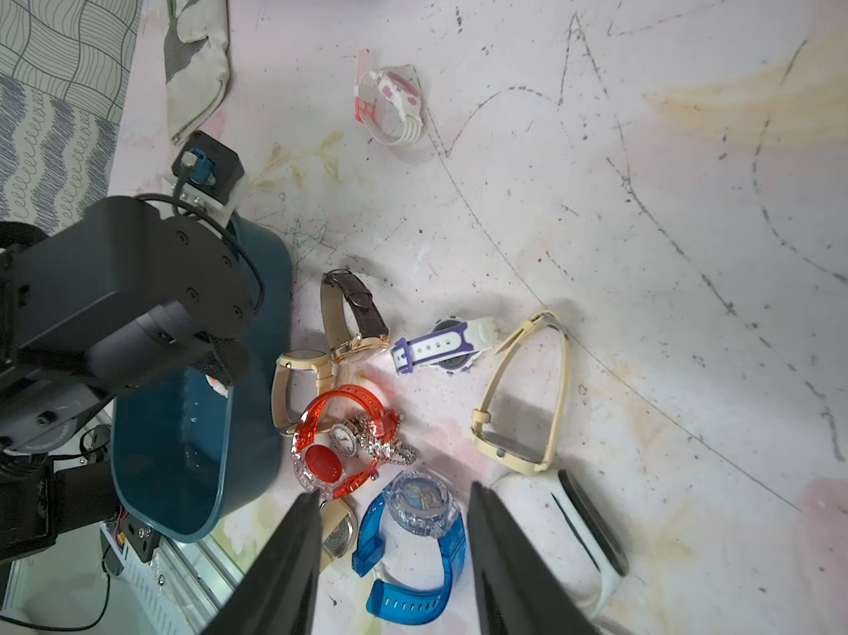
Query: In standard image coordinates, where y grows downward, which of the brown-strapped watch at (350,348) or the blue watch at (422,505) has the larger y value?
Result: The blue watch.
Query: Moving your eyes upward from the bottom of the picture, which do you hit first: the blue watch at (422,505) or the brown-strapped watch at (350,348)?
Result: The blue watch.
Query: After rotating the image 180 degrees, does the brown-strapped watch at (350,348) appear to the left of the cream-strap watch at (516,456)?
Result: No.
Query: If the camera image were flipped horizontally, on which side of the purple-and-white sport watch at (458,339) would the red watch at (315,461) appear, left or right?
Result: Right.
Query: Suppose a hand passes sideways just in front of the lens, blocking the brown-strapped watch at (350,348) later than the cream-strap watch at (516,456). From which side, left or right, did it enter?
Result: Right.
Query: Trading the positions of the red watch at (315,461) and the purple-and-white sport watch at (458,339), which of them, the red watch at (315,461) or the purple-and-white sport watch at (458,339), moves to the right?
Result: The red watch.
